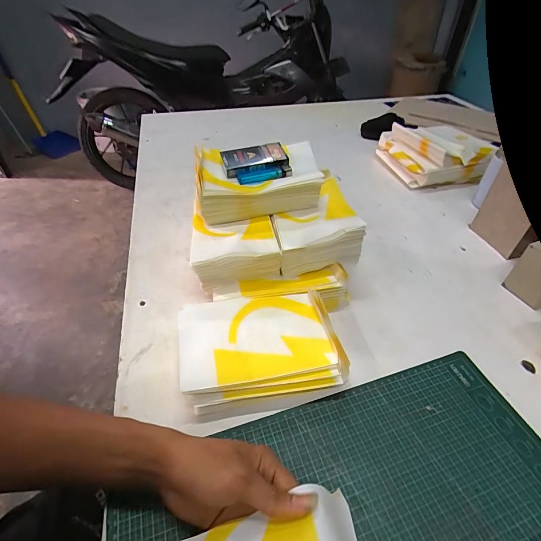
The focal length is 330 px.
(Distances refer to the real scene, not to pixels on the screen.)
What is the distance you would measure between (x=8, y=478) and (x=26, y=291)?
1.545 m

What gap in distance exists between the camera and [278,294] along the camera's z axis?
0.448 metres

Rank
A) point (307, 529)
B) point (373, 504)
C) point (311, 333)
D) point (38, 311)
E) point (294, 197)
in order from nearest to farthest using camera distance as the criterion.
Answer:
point (307, 529), point (373, 504), point (311, 333), point (294, 197), point (38, 311)

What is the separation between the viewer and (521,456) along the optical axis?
34.9 cm

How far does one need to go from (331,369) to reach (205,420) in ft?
0.511

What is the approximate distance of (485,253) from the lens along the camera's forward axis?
2.019ft

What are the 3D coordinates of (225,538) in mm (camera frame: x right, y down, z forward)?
(-35, 212, 257)

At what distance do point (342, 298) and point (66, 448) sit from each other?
0.370 metres

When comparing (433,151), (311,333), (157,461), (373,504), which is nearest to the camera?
(157,461)

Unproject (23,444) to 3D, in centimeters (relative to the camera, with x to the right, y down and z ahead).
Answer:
(-21.9, 15.4, 28.9)

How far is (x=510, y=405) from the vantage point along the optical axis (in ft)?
1.288

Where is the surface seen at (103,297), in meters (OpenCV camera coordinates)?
(-0.724, 0.115, 1.407)

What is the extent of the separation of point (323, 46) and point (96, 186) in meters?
1.671

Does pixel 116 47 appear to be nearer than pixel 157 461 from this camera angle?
No

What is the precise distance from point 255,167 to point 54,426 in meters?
0.392

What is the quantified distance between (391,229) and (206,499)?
54.7 centimetres

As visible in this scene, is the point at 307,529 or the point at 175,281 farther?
the point at 175,281

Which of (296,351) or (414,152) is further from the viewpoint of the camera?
(414,152)

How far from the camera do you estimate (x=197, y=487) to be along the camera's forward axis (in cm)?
25.6

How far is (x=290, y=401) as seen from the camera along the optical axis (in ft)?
1.261

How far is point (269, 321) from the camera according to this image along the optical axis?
41.4 cm

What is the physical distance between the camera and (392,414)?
380 millimetres

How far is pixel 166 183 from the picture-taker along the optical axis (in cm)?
75.9
